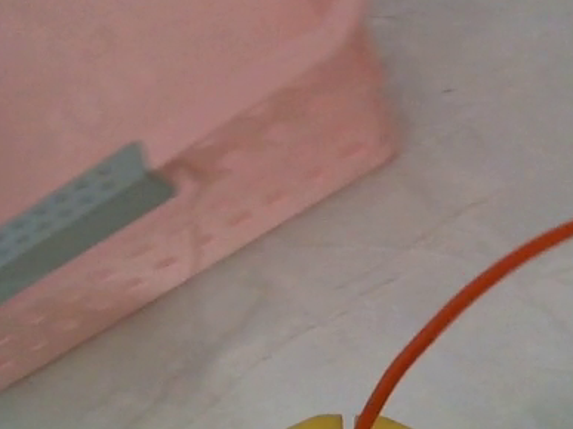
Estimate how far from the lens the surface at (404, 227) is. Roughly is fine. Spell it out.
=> One hundred ninety-six millimetres.
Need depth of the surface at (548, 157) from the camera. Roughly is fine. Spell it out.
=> One hundred eighty-four millimetres.
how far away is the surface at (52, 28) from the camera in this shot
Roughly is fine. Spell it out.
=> Three hundred four millimetres.
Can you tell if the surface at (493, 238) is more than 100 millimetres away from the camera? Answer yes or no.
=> Yes.
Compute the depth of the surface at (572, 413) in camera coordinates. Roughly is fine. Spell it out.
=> One hundred fifty-six millimetres.
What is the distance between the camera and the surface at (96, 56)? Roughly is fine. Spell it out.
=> Two hundred eighty-four millimetres.
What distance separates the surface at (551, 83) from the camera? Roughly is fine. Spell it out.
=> One hundred ninety-two millimetres.
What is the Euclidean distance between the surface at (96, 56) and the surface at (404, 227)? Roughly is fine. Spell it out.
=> One hundred seventy-five millimetres.
